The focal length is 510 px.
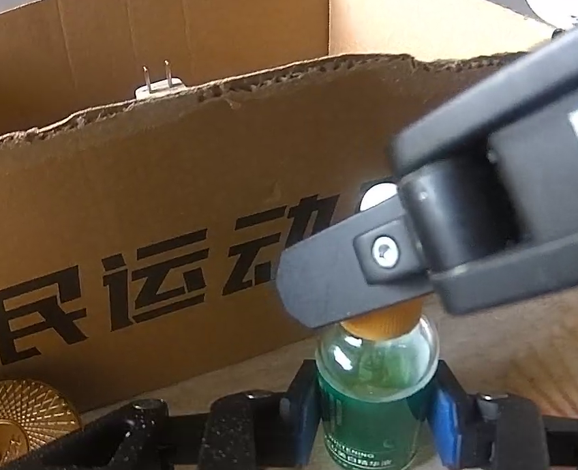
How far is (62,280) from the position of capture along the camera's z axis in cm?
14.0

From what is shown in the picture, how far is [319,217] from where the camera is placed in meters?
0.164

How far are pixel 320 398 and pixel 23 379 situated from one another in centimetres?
9.6

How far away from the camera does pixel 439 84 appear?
144 mm

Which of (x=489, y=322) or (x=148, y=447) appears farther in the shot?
(x=489, y=322)

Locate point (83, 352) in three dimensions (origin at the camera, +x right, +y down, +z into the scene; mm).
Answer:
(-72, 39, 162)

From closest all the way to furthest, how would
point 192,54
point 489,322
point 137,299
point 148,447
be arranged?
point 148,447, point 137,299, point 489,322, point 192,54

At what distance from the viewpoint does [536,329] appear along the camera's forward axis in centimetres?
19.8

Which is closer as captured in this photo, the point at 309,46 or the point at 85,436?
the point at 85,436

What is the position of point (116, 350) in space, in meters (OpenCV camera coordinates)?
(-0.061, 0.039, 0.167)

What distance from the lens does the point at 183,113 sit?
0.123m

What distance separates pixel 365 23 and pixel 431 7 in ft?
0.254

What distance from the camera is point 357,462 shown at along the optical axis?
0.461 feet

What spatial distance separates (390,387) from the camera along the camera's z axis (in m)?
0.113

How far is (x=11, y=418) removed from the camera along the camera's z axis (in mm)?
131

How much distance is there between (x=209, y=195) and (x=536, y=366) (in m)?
0.144

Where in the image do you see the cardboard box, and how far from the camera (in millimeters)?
(49, 224), 128 millimeters

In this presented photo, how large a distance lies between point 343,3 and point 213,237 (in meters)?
0.234
